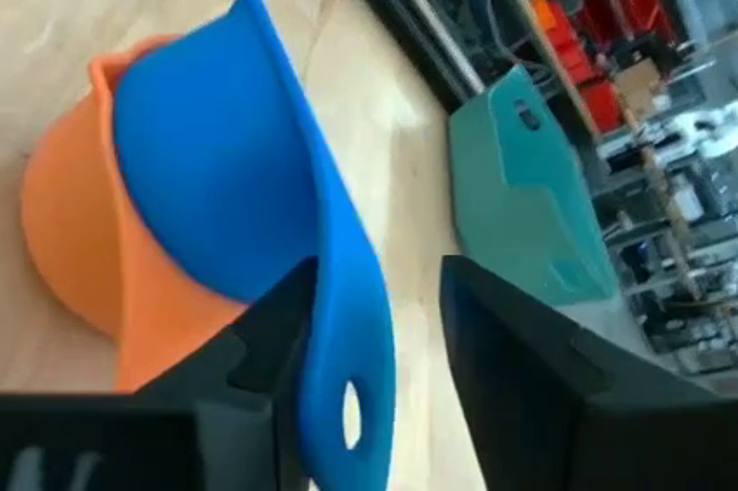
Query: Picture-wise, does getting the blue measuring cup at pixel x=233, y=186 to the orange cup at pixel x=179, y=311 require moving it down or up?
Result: down
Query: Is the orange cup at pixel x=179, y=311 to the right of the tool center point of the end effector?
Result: no
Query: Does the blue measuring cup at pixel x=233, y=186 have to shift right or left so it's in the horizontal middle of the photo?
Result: right
